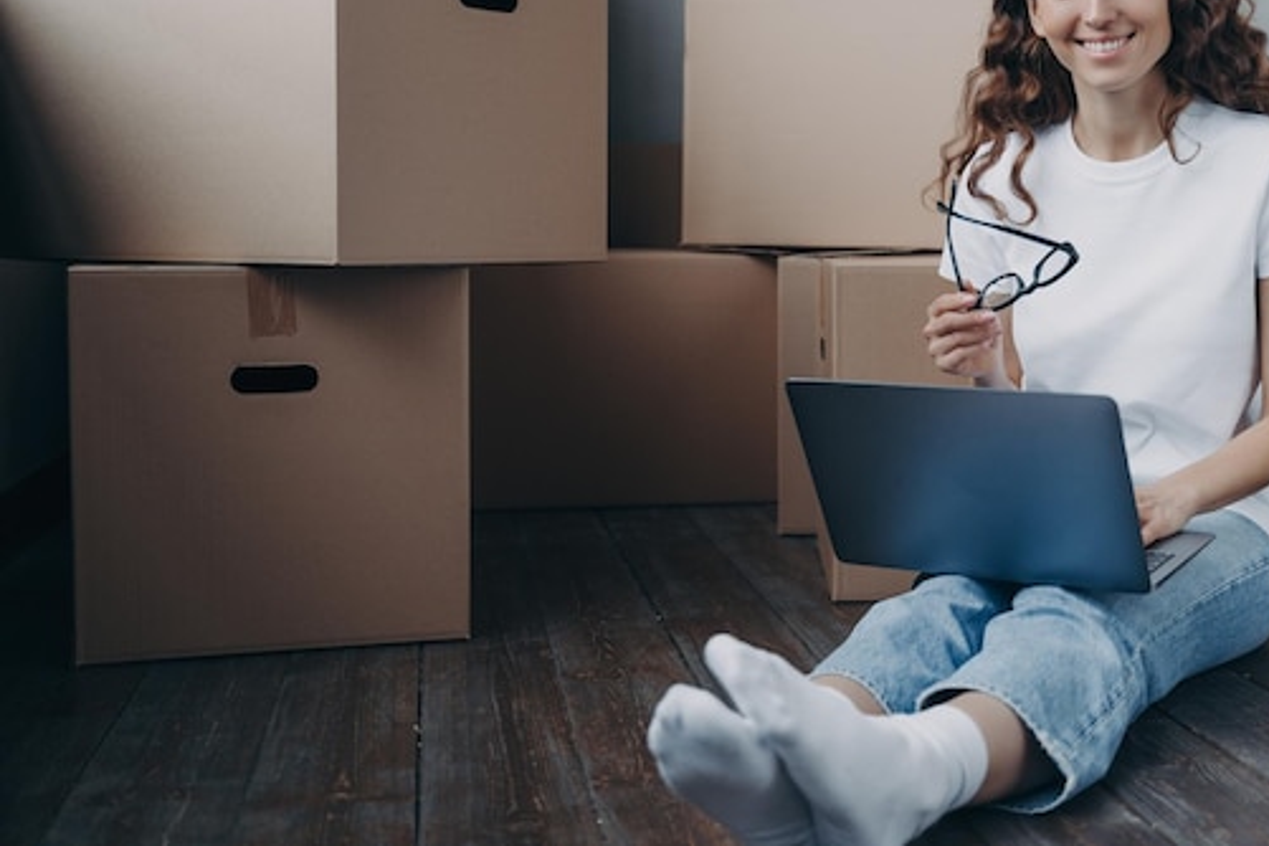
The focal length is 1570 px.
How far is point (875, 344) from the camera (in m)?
1.669
